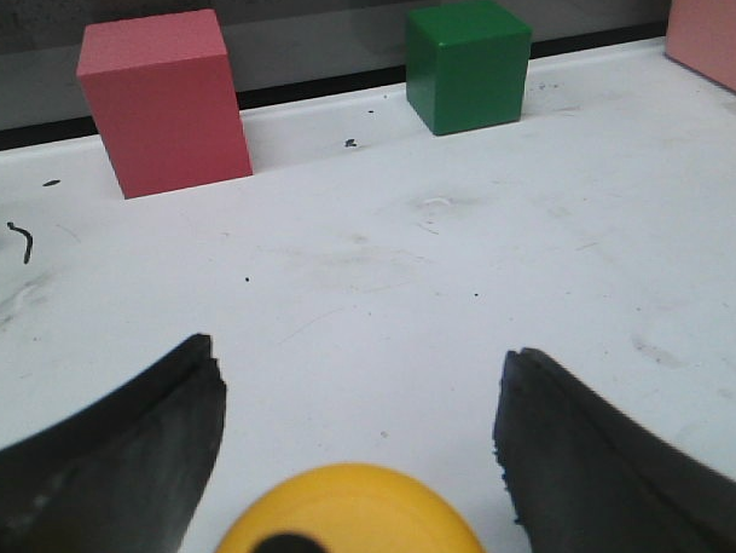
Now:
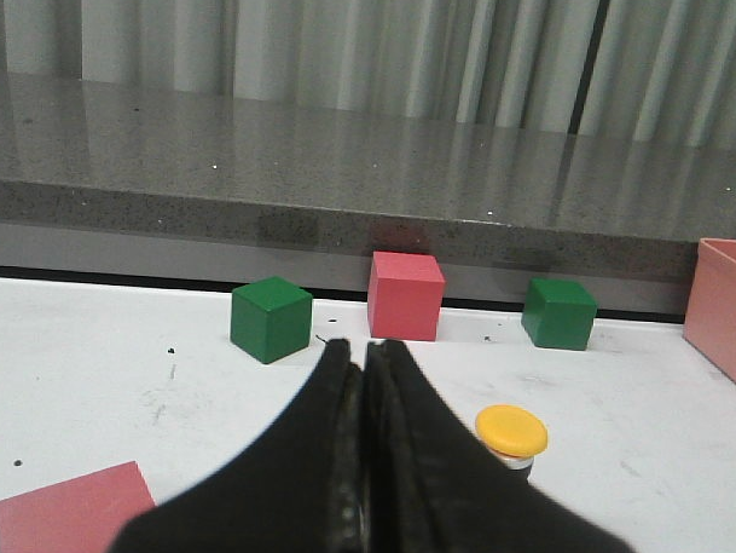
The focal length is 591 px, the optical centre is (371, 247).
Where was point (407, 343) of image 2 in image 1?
[195, 192]
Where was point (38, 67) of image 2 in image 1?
out of view
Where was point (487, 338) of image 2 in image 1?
[351, 142]
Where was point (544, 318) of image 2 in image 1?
[440, 80]
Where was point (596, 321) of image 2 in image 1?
[531, 64]
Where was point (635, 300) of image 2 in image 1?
[585, 14]
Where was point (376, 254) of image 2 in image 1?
[88, 31]
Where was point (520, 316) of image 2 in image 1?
[404, 88]
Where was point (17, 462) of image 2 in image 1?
out of view
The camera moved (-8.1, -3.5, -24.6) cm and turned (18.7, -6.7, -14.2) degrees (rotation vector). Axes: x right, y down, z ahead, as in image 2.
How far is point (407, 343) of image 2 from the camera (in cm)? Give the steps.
Match in image 1: (195, 192)
Lens distortion: small
Corrected for the turn = (195, 192) rotated by (-18.7, 6.7, 14.2) degrees = (261, 352)
Parallax in x = 261 - 407 = -146 px
Pixels from centre = 261 - 371 = -110 px
Depth = (focal length * move right - pixels from centre * move ahead) / parallax = (591 * (-8.1) - (-110) * (-24.6)) / (-146) = (-4787.1 - 2706) / (-146) = -7493.1 / (-146) = 51.3 cm
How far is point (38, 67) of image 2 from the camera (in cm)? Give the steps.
Match in image 1: out of view, so can't triangulate
Depth by eye ≈ 107.0 cm
